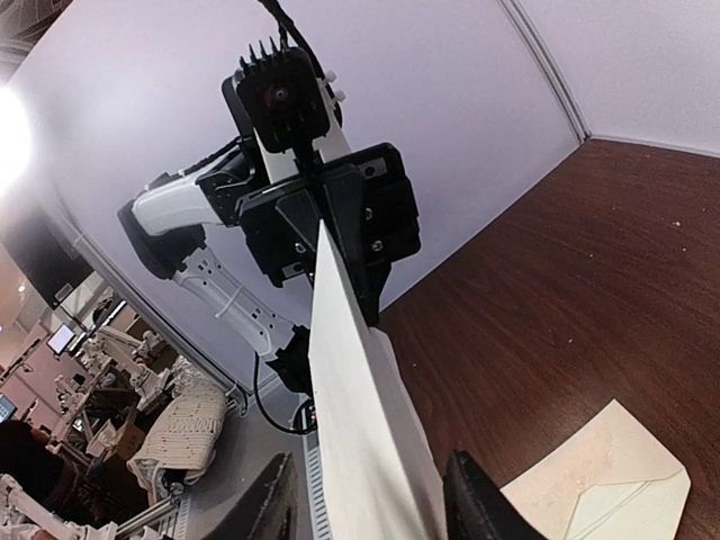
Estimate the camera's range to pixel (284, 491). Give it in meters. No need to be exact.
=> 0.07 m
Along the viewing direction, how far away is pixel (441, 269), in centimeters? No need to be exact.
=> 74 cm
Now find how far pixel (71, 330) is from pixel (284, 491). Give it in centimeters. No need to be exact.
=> 469 cm
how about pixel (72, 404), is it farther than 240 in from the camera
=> no
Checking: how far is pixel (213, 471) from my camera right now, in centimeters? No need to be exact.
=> 68 cm
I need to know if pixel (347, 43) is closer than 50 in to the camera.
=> yes
